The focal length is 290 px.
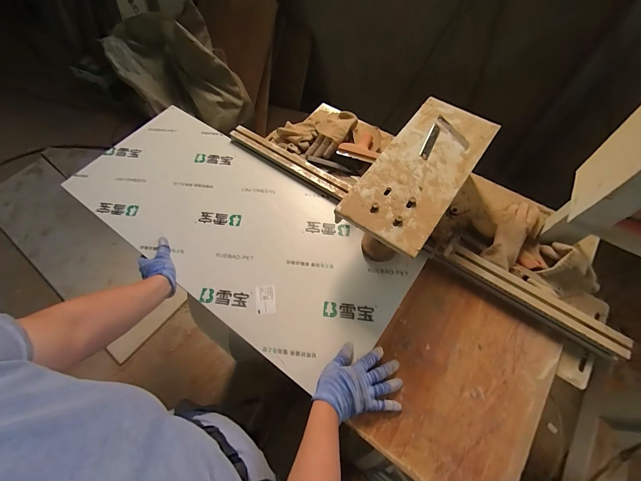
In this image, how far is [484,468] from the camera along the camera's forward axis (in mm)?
487

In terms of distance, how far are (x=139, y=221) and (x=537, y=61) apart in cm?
169.0

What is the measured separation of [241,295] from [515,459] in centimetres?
57.7

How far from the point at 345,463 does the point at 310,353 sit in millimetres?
832

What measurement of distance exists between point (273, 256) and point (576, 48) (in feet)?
4.89

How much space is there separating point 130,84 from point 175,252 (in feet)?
4.19

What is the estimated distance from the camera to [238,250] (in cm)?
66.7

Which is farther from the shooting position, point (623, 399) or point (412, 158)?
point (623, 399)

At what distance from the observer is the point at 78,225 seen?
73.57 inches

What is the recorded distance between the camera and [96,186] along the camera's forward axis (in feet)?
2.61

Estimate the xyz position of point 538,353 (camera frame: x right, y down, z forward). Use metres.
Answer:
(0.420, 0.219, 0.558)

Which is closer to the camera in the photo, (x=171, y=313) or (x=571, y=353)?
(x=571, y=353)

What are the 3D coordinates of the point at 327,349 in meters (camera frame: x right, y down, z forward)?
(0.014, 0.212, 0.561)

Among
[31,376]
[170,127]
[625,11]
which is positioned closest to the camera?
[31,376]

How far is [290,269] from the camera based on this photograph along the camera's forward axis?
25.29 inches

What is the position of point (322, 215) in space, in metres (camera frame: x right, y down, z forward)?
(0.005, -0.059, 0.697)

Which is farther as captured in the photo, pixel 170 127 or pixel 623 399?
pixel 623 399

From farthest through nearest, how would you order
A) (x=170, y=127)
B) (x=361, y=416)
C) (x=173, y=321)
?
(x=173, y=321), (x=170, y=127), (x=361, y=416)

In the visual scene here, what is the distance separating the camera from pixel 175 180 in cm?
78.1

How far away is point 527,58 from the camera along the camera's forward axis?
129.3cm

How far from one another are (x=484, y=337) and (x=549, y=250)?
0.25 metres

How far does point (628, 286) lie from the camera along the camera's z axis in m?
1.27

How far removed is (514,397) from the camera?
52.7 centimetres
